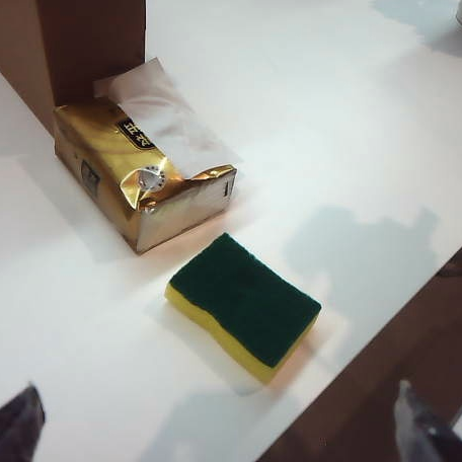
(1) How far forward until the jaws are level with the sponge @ (x=245, y=304)?
Options: 10.3 centimetres | 42.9 centimetres | 21.0 centimetres | 87.9 centimetres
Solution: 21.0 centimetres
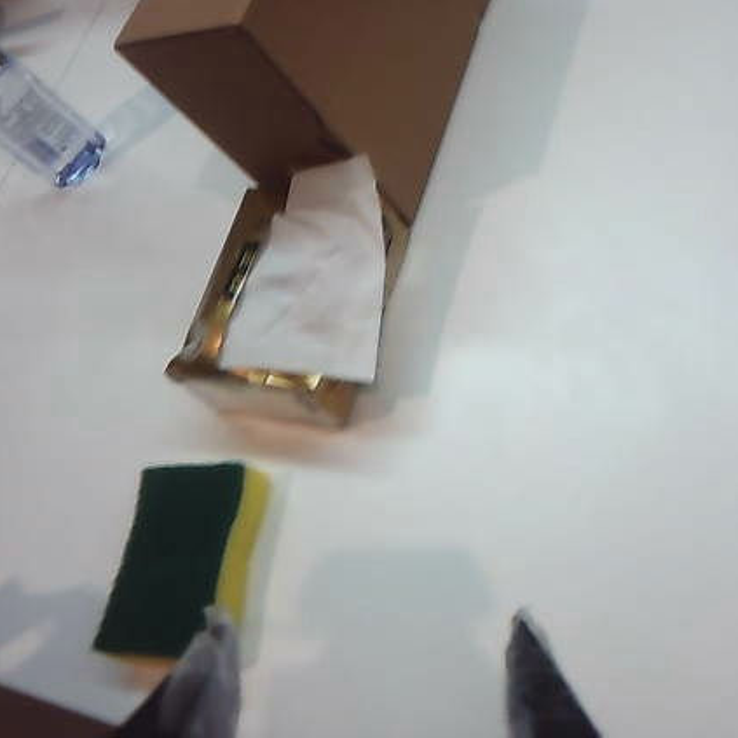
(2) How far forward until the jaws are level with the sponge @ (x=184, y=555)?
Options: 48.9 centimetres | 23.0 centimetres
Solution: 23.0 centimetres
